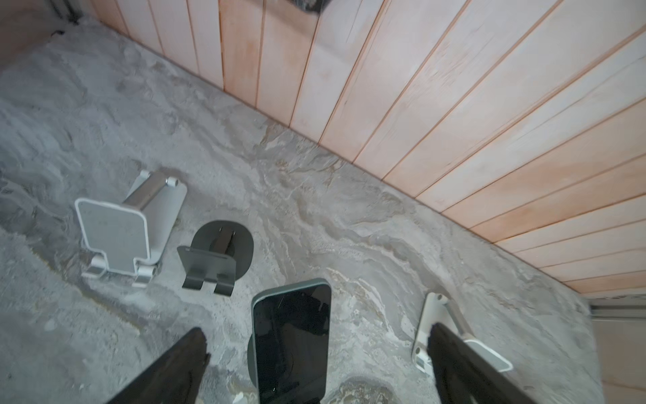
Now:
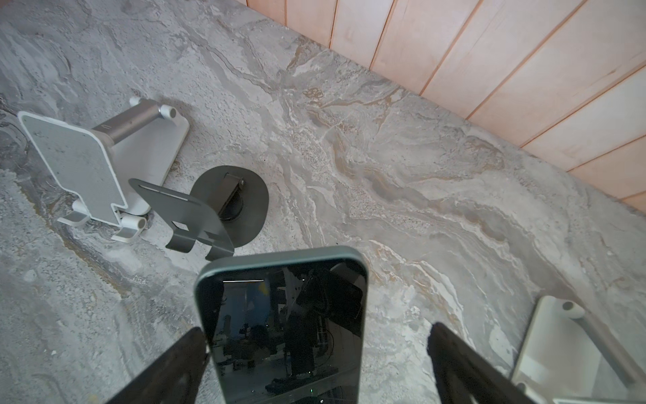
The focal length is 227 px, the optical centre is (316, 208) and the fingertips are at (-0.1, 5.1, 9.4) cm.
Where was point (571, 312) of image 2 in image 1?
[441, 300]
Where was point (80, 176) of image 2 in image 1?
[115, 240]
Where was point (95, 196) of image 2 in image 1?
[122, 253]
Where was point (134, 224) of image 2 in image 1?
[149, 272]
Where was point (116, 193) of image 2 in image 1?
[143, 250]
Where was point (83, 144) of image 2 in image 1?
[127, 219]
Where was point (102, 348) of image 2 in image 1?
[126, 375]
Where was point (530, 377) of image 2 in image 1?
[422, 343]
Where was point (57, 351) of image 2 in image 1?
[85, 384]
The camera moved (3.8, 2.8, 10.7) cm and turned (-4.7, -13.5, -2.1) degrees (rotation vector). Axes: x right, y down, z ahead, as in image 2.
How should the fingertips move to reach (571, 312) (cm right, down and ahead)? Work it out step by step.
In image 1: (441, 300)
Lens distortion: small
Corrected for the turn = (441, 300) rotated by (4.7, 13.5, 2.1) degrees = (513, 299)
Shift in x = 513 - 571 = -58 px
Pixels from centre = 513 - 316 = 197 px
Depth = (focal length * move right - pixels from centre * move ahead) / shift = (227 * 3.8 - 197 * 10.7) / (-58) = (862.6 - 2107.9) / (-58) = -1245.3 / (-58) = 21.5 cm
Right of the camera ~ 24.3 cm
Down from the camera ~ 9.2 cm
From the fingertips = (right, down, depth) - fingertips = (24.3, 9.2, 21.5) - (-0.1, 5.1, 9.4) = (24.4, 4.1, 12.1) cm
Between the fingers? no
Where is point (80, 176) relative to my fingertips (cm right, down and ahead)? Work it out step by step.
In image 1: (115, 240)
Lens distortion: small
Corrected for the turn = (115, 240) rotated by (4.7, 13.5, 2.1) degrees = (196, 212)
Shift in x = 196 - 80 = 116 px
Pixels from centre = 196 - 316 = -120 px
Depth = (focal length * move right - pixels from centre * move ahead) / shift = (227 * 3.8 - (-120) * 10.7) / 116 = (862.6 - (-1284)) / 116 = 2146.6 / 116 = 18.5 cm
Right of the camera = (x - centre x) * depth / focal length = (80 - 316) * 18.5 / 227 = -19.2 cm
Down from the camera = (y - centre y) * depth / focal length = (176 - 208) * 18.5 / 227 = -2.6 cm
From the fingertips = (right, down, depth) - fingertips = (-19.2, -2.6, 18.5) - (-0.1, 5.1, 9.4) = (-19.1, -7.7, 9.1) cm
Between the fingers? no
